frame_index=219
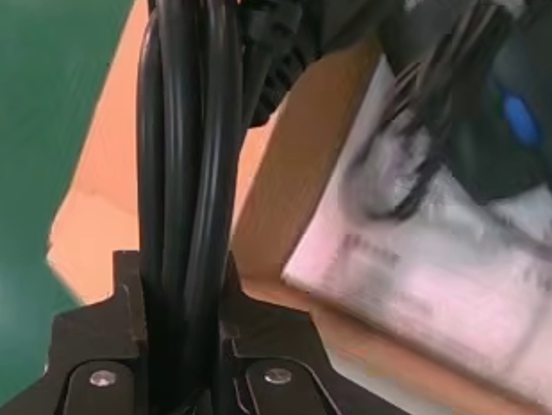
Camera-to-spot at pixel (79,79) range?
Around 1.25 metres.
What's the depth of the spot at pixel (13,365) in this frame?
Around 1.21 metres.
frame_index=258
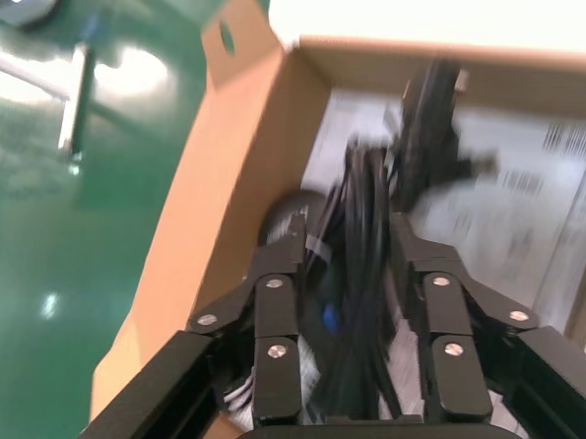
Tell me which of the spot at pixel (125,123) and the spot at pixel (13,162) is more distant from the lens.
The spot at pixel (13,162).
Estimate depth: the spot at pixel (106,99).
Around 1.50 metres.
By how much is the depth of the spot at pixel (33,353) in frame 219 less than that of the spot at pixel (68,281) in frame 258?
0.20 metres.
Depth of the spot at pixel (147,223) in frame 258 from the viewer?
Around 1.29 metres.
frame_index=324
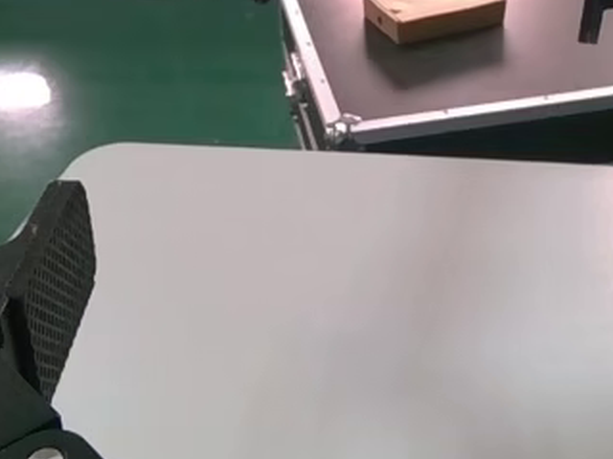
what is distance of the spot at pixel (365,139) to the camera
Around 1.33 metres.
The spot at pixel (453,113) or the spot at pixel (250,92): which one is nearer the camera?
The spot at pixel (453,113).
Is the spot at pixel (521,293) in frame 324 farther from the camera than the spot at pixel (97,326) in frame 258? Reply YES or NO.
NO.
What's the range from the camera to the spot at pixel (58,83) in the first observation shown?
Around 1.27 metres.
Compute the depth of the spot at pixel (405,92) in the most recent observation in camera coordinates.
Around 1.41 metres.
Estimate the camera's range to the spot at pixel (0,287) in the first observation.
Around 1.24 metres.
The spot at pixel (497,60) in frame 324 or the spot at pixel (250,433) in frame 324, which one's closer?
The spot at pixel (250,433) in frame 324.
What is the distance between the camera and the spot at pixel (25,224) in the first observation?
Around 1.24 metres.
